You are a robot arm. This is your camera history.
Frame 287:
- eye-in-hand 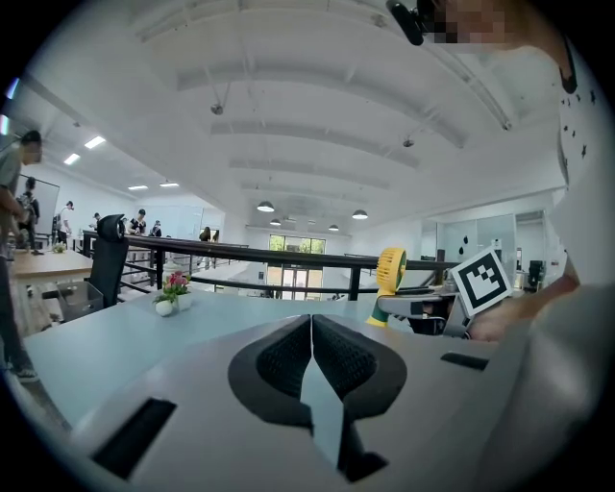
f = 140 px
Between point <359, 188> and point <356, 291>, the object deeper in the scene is point <359, 188>.
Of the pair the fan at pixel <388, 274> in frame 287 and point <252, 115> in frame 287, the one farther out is point <252, 115> in frame 287.
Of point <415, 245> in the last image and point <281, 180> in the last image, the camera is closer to point <415, 245> in the last image.
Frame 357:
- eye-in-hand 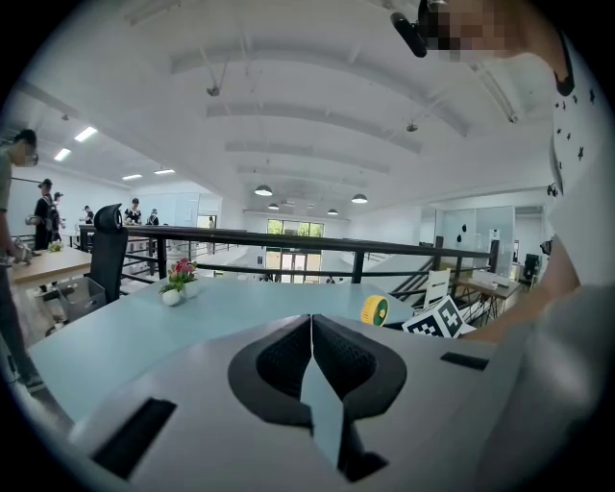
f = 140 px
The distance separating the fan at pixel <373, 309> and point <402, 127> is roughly 377cm.
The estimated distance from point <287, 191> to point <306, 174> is 112cm.
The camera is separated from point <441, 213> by 367cm.
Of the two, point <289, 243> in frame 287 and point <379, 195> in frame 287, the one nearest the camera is point <379, 195> in frame 287.
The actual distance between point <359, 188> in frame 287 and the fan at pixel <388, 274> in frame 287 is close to 493cm.
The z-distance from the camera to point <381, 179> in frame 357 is 456cm.
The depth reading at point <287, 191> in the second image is 534cm.
